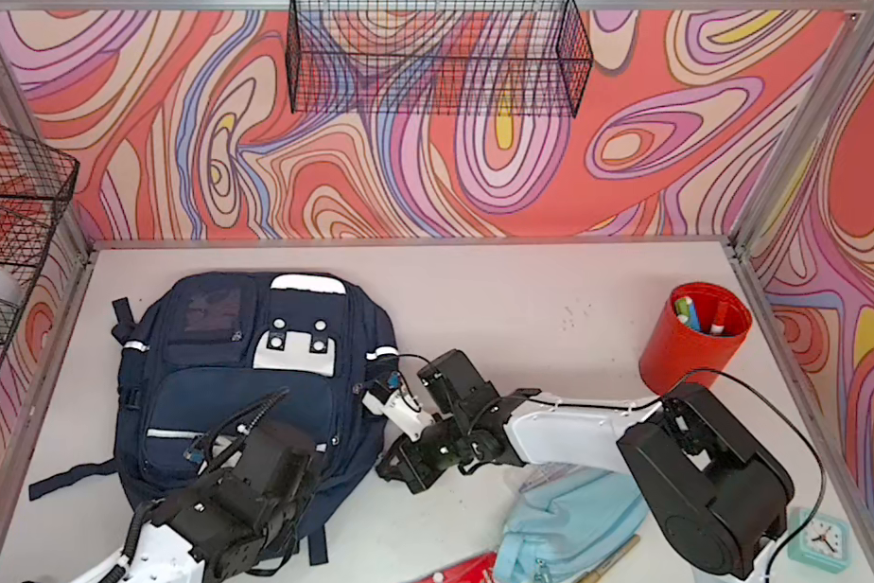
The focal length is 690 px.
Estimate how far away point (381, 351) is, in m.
1.023
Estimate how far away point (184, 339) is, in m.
1.001
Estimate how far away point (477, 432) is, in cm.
76.3
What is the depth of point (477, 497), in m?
0.929
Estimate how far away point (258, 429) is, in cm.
65.4
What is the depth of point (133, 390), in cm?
96.2
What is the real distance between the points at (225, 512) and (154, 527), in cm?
6.5
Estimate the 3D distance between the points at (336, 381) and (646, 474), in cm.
48.4
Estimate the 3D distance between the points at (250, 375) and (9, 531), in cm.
36.5
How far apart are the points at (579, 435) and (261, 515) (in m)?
0.302
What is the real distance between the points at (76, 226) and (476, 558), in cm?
86.9
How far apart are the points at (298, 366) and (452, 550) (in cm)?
31.4
